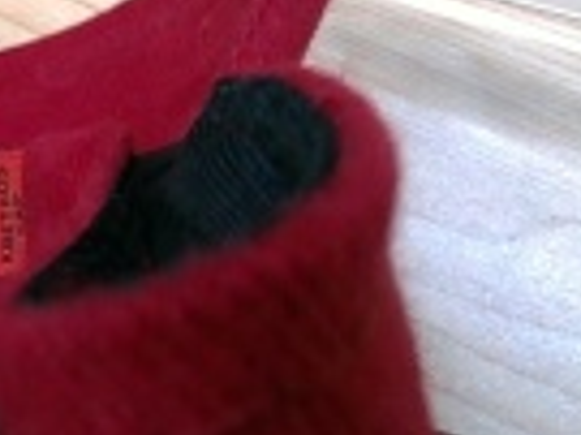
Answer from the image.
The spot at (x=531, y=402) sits 8 inches from the camera.
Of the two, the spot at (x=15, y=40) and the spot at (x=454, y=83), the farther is the spot at (x=15, y=40).
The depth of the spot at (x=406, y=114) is 9 inches.
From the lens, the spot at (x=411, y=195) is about 9 inches away.
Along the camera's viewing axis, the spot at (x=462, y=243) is 8 inches out.
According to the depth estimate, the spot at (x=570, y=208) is 8 inches from the camera.
